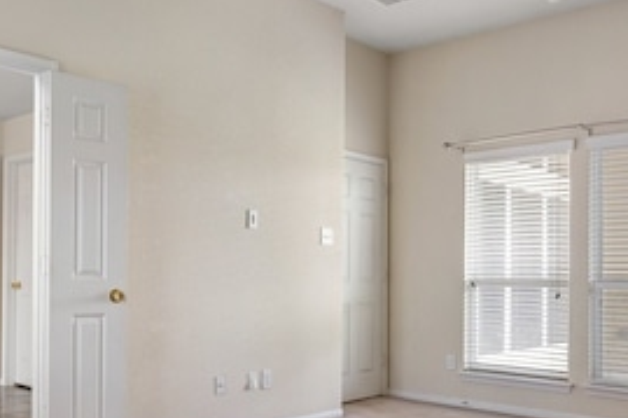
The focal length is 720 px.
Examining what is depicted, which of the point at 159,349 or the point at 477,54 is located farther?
the point at 477,54

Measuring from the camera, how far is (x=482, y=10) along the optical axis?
567 centimetres

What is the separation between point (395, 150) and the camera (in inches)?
266

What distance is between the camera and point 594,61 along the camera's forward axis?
215 inches

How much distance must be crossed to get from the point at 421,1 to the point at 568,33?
1.18m

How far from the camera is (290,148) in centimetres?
542

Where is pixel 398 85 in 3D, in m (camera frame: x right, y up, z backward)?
(0.79, 1.13, -6.79)

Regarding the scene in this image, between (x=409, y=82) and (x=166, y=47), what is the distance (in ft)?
8.92

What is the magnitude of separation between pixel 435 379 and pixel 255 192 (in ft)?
8.04

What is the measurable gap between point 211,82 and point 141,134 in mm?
670

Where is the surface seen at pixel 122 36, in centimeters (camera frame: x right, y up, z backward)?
(-113, 101, -447)

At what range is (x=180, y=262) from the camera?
464 cm

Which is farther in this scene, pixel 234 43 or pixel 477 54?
pixel 477 54

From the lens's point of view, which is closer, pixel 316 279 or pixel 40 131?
pixel 40 131

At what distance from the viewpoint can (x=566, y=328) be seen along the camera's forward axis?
545 cm

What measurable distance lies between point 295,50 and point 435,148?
1683 mm

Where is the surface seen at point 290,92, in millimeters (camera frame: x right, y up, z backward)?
(-160, 846, -5436)

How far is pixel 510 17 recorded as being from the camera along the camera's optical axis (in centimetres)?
581

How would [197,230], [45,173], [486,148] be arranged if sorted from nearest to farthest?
[45,173] < [197,230] < [486,148]

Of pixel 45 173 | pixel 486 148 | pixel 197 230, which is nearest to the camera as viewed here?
pixel 45 173

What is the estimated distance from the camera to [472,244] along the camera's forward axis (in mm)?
6144

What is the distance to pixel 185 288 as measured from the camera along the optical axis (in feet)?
15.3

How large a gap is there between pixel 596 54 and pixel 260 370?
11.2 feet
